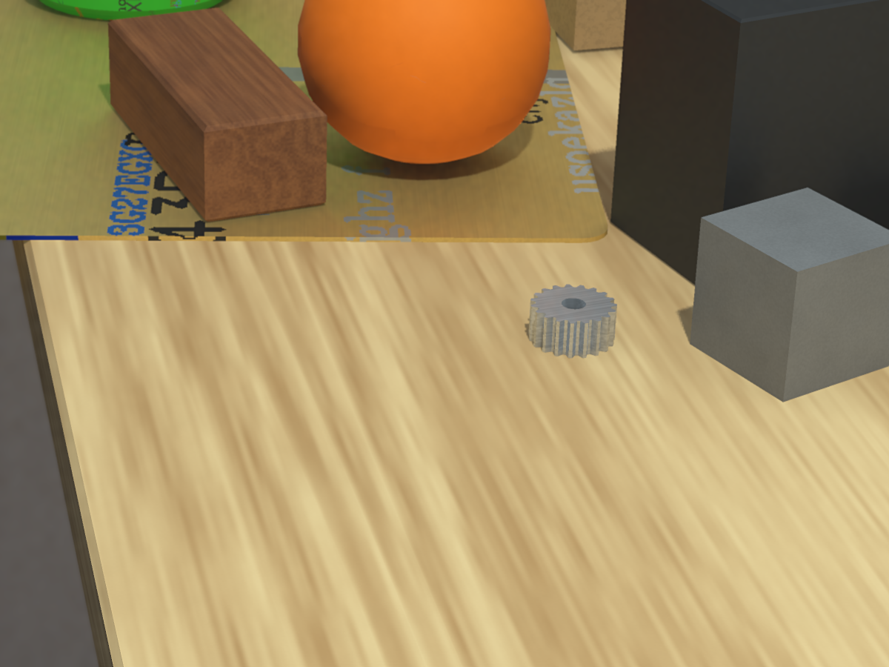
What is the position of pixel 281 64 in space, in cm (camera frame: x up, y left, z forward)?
(9.6, 5.8, 87.2)

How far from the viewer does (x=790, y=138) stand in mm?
706

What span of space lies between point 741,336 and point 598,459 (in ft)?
0.213

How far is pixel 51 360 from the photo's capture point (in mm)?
677

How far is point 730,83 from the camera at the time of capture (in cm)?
69.0

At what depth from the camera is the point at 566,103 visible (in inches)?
33.38

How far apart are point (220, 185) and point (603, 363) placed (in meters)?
0.140

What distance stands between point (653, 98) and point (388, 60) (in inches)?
3.32

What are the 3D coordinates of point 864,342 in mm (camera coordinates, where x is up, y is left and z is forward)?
(-3, -116, 677)

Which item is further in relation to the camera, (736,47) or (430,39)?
(430,39)

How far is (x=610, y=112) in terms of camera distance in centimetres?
84.6

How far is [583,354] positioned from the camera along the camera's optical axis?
0.685m

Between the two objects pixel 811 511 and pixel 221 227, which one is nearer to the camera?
pixel 811 511

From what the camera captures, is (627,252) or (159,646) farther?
(627,252)

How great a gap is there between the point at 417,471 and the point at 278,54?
11.46 inches

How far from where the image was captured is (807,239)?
667mm

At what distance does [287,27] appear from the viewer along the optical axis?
90.4 cm

